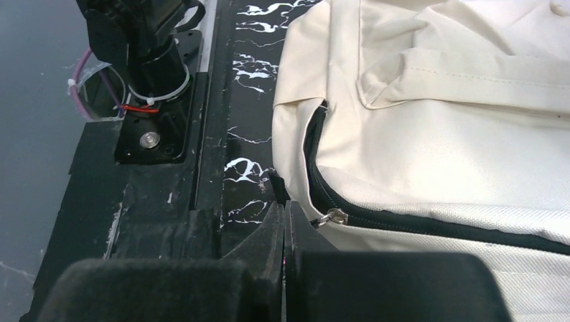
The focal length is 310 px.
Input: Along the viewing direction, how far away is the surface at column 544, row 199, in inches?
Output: Approximately 8.2 inches.
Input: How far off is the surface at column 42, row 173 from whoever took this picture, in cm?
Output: That's 30.5 centimetres.
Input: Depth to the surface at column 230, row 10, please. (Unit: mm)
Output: Approximately 440 millimetres.
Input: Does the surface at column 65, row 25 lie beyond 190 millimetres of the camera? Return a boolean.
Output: True
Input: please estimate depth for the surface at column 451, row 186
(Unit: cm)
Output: I'd say 22.6 centimetres.
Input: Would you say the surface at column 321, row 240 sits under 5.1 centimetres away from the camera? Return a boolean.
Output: False
